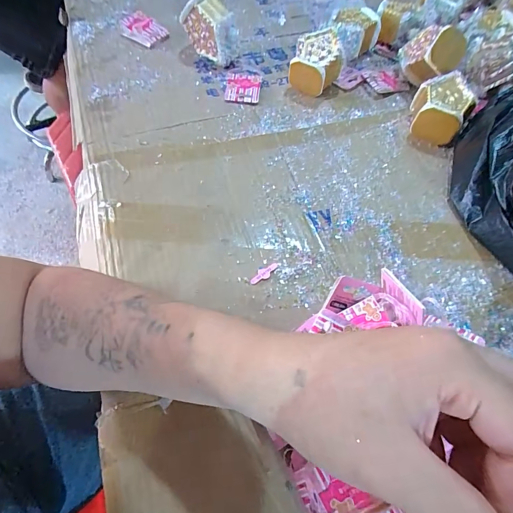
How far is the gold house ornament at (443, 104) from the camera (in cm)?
43.4
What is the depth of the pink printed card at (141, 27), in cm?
52.5
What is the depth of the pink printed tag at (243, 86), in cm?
47.9
